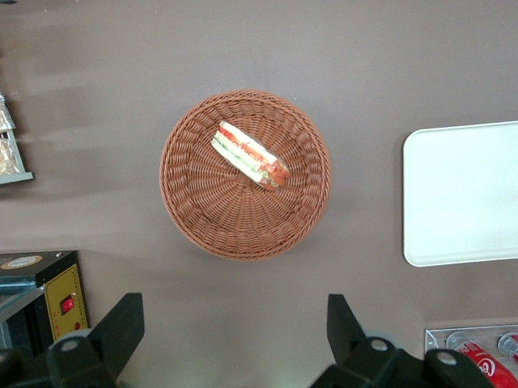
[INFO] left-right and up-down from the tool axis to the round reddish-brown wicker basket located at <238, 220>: 0.03m to the left; 0.06m down
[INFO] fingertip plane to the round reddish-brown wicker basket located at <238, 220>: 0.42m
